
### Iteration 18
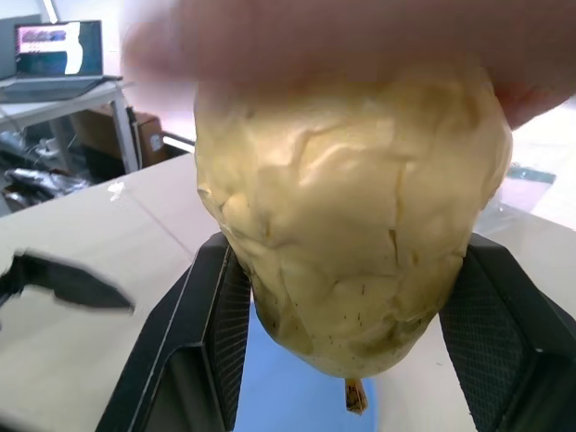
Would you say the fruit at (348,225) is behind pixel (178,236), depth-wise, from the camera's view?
no

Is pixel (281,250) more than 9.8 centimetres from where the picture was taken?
no

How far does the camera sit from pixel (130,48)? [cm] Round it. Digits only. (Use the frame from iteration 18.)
6


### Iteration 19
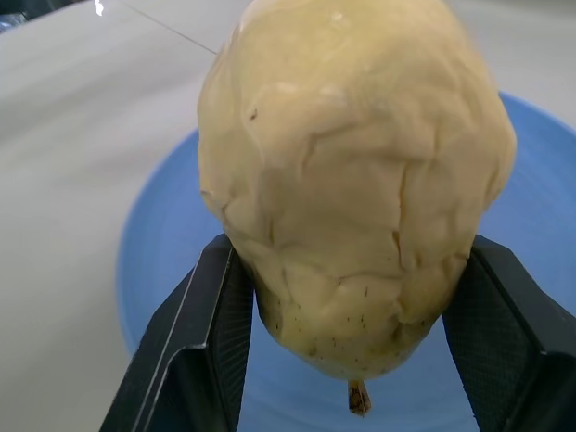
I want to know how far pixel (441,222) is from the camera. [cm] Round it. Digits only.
6

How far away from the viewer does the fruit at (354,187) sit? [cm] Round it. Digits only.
6

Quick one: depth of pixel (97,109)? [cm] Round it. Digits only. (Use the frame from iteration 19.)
30

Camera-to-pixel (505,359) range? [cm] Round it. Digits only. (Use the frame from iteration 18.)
6

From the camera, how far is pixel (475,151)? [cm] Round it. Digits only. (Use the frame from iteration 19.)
6

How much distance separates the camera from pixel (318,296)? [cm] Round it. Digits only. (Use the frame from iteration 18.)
7

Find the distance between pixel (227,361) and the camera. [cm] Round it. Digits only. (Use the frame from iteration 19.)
7

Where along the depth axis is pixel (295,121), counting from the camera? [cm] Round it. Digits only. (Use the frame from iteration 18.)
6

